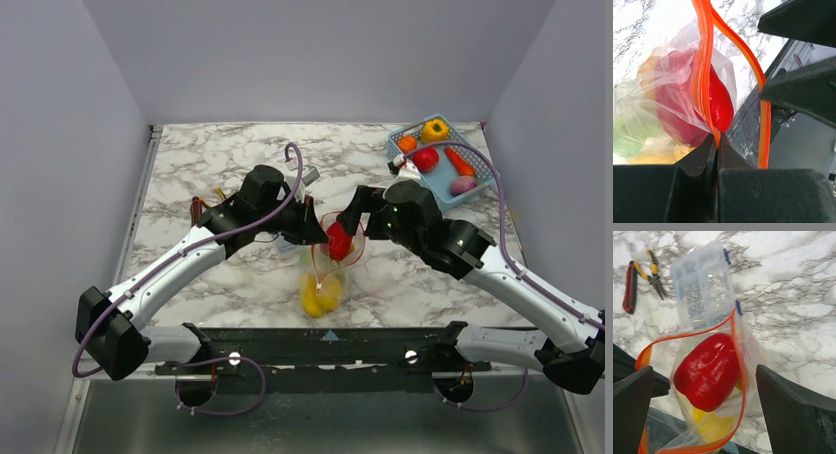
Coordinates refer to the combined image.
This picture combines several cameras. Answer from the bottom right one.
Pick the nearer of the red pepper @ [708, 370] and the spot at pixel [642, 362]. -> The spot at pixel [642, 362].
Pick the nearer of the spot at pixel [750, 432] and the spot at pixel [640, 333]. -> The spot at pixel [750, 432].
Pick the nearer of the spot at pixel [813, 420] and the spot at pixel [818, 328]. -> The spot at pixel [813, 420].
Pick the nearer of the spot at pixel [699, 243] and the spot at pixel [757, 428]. -> The spot at pixel [757, 428].
Give an estimate of the distance between the red pepper @ [708, 370] and the spot at pixel [640, 333]. (in metres) Roughly is fine. -> About 0.39 m.
Straight-line distance, the spot at pixel [813, 420] to the spot at pixel [757, 428] (metres)? Roughly is fine. -> About 0.34 m.
The spot at pixel [699, 243] is how far from the spot at pixel [642, 362] (metres)? Roughly is fine. -> About 0.40 m.
Roughly how far is the spot at pixel [818, 328] from the spot at pixel [750, 432] in the actual scene (metres)? Roughly is fine. -> About 0.24 m.
